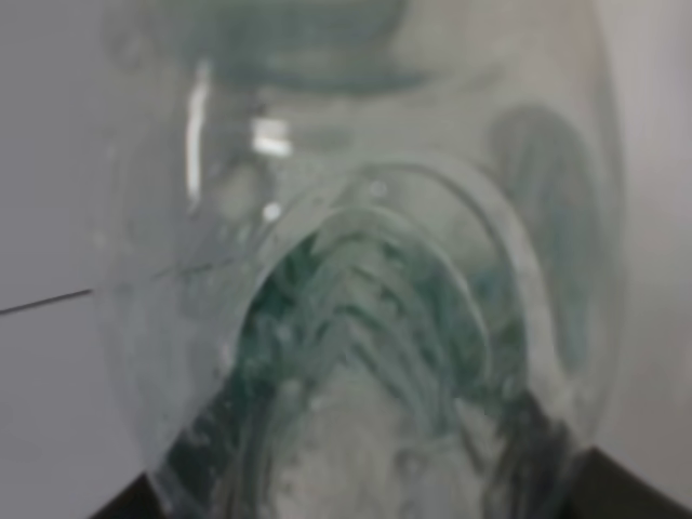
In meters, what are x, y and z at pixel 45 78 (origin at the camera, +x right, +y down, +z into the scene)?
(-0.162, -0.096, 0.361)

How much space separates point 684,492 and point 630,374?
0.128 feet

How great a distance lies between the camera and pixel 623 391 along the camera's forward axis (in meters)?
0.22

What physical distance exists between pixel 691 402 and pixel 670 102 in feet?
0.29

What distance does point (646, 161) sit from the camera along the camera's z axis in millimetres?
189

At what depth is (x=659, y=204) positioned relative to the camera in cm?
18.9

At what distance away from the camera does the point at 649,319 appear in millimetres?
204

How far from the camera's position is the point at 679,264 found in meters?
0.19

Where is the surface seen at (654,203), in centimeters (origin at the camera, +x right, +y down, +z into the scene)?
(8.9, -1.5, 19.0)

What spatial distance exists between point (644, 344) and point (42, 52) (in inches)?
12.89

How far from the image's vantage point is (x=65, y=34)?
1.167ft

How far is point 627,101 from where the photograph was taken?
0.625 ft

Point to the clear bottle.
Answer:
[368, 270]

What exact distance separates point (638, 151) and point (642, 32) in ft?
0.11

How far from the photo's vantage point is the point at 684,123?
0.17 metres
